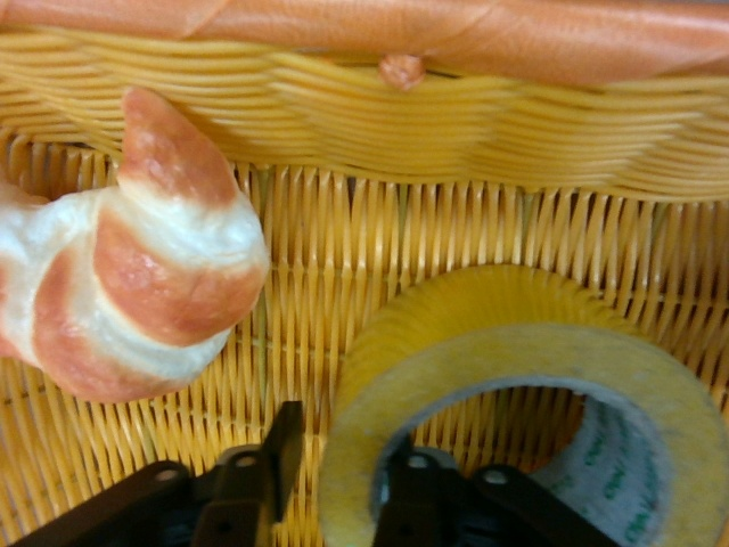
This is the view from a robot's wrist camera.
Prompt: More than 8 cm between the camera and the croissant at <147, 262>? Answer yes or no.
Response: yes

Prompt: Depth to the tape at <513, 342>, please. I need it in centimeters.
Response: 11.0 cm

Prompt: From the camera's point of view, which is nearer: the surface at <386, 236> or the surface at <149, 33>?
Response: the surface at <149, 33>

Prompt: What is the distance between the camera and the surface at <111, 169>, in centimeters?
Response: 14.5 cm

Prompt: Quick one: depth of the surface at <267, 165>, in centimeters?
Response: 14.3 cm

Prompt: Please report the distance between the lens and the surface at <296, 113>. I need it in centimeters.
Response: 11.0 cm

